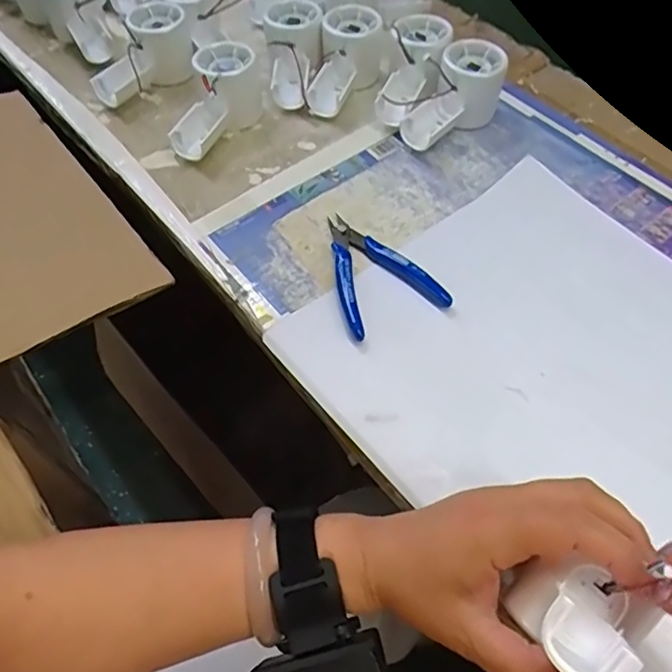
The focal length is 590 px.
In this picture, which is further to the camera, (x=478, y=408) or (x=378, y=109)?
(x=378, y=109)

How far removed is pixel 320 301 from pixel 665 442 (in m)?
0.252

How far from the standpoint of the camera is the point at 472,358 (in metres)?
0.414

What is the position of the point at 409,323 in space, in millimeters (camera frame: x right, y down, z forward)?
(53, -9, 427)

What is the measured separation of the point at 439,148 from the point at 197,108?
0.738ft

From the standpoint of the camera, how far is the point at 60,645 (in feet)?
0.921

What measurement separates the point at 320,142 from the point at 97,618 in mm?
429

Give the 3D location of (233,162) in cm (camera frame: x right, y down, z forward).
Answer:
(-9.2, -15.6, 53.1)

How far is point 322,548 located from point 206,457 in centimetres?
83.8

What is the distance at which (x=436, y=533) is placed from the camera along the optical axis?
300 millimetres

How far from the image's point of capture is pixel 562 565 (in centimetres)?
27.9

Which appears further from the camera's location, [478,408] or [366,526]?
[478,408]

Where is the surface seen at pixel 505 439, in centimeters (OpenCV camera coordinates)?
(11.0, 6.7, 38.6)

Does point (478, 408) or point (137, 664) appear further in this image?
point (478, 408)

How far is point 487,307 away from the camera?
43.8 cm

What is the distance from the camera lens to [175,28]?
0.583 m

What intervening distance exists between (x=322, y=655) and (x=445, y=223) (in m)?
0.336

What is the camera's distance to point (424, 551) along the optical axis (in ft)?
0.967

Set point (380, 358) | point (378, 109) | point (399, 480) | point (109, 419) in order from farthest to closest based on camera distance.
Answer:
1. point (109, 419)
2. point (378, 109)
3. point (380, 358)
4. point (399, 480)

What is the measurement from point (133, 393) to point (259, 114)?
25.17 inches

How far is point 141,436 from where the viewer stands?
1.427 metres

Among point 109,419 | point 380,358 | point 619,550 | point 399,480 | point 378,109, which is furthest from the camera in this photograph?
point 109,419

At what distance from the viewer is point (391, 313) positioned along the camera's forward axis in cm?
43.4
